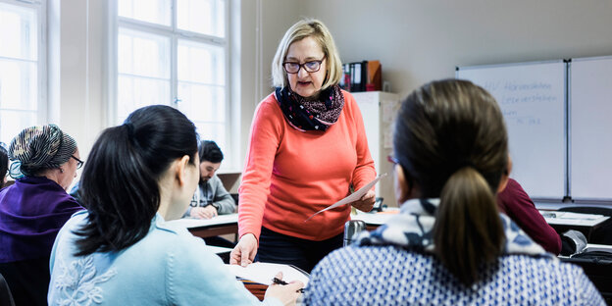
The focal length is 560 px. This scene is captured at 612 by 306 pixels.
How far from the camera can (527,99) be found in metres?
5.20

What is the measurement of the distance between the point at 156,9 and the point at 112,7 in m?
0.61

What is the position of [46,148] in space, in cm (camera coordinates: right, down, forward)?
(-104, -2, 222)

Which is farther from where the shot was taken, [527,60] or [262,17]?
[262,17]

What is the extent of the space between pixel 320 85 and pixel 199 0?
14.5 ft

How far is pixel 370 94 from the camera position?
18.9 feet

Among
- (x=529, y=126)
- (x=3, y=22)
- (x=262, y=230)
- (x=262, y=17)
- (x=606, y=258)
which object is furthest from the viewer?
(x=262, y=17)

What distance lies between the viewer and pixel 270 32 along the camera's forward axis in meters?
6.36

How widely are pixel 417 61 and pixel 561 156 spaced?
1.73m

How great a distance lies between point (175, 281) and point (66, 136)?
149 cm

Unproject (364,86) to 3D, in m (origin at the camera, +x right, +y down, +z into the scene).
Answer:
(0.62, -0.70, 5.89)

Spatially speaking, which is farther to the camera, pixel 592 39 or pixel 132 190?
pixel 592 39

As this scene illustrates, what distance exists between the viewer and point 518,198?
2121mm

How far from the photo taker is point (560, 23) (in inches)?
201

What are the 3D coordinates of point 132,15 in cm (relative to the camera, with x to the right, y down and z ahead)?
(-163, -130, 523)

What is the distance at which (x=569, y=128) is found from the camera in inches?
197

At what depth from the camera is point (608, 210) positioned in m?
4.13

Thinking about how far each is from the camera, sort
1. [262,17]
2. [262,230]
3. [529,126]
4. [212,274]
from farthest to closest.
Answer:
[262,17], [529,126], [262,230], [212,274]

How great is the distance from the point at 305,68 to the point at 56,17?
139 inches

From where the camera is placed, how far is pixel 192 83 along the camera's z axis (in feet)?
19.0

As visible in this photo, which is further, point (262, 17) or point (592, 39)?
point (262, 17)

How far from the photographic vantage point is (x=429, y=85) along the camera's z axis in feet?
2.60

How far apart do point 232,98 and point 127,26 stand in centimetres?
141
